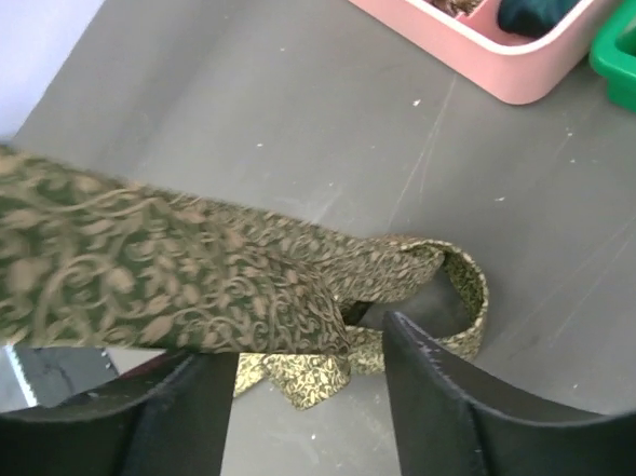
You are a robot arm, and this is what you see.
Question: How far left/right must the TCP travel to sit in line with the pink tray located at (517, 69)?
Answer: For the pink tray located at (517, 69): 13 centimeters to the right.

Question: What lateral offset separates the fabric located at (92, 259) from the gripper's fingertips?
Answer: Estimate: 4 centimeters to the left.

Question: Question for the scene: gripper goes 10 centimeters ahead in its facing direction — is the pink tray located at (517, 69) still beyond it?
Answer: yes

